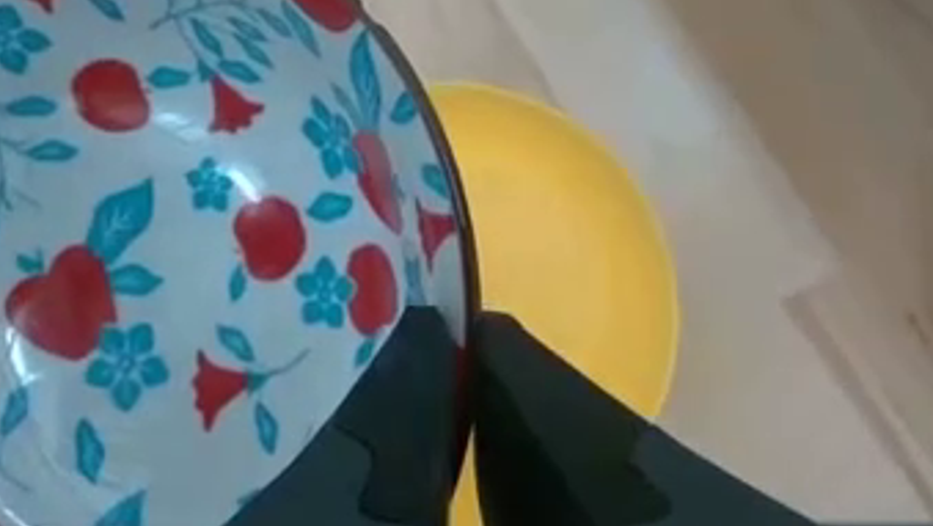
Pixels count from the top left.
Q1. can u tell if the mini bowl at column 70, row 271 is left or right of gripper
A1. Left.

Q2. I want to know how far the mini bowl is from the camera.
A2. Around 14.3 centimeters.

